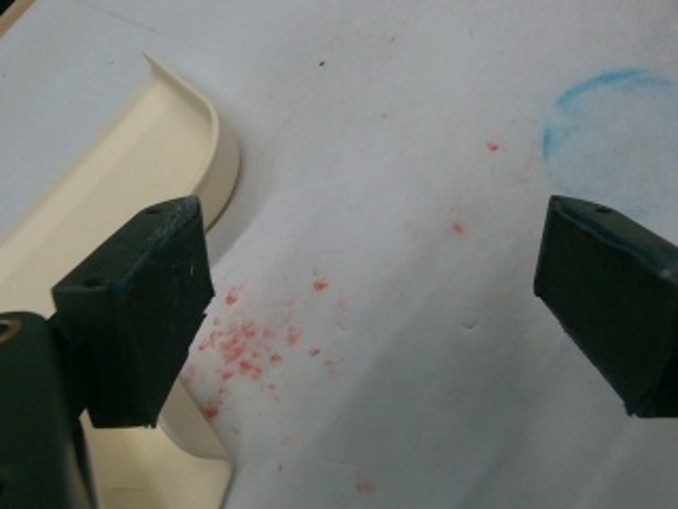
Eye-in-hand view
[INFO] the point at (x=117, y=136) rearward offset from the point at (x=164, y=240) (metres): 0.128
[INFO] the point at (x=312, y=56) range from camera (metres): 0.193
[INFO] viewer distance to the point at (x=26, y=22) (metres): 0.323
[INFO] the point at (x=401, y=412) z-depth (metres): 0.121
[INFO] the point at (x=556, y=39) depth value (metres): 0.149
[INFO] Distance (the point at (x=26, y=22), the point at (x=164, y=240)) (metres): 0.338
